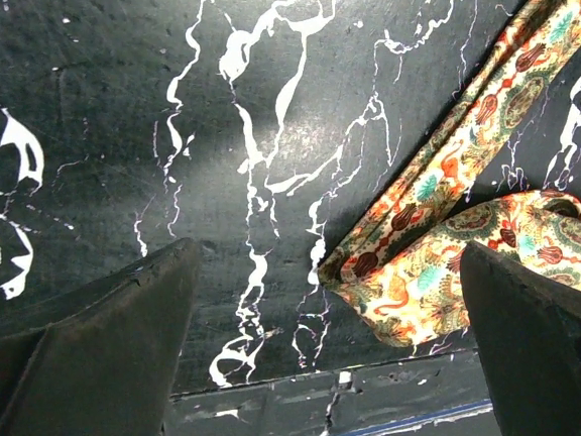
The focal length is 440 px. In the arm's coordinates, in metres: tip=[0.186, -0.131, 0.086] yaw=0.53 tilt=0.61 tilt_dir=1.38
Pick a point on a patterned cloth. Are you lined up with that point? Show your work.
Patterned cloth: pixel (391, 264)
Spot straight below the gripper: (267, 177)
Offset right in the image: about 0.051 m
Offset up in the image: about -0.043 m
Image right, in the arm's axes = (cos(yaw), sin(yaw)) = (cos(0.53), sin(0.53)) = (0.863, 0.506)
Image up, in the arm's axes = (-sin(yaw), cos(yaw)) = (-0.506, 0.863)
Move = offset right * image right + offset up * image up = 0.051 * (0.863, 0.506) + (-0.043) * (-0.506, 0.863) = (0.066, -0.011) m
Goal = tip + move = (0.186, -0.131) + (0.066, -0.011) = (0.252, -0.142) m
Length of the move = sqrt(0.066^2 + (-0.011)^2) = 0.067 m
Lined up (within 0.02 m)? 0.067 >= 0.02, so no
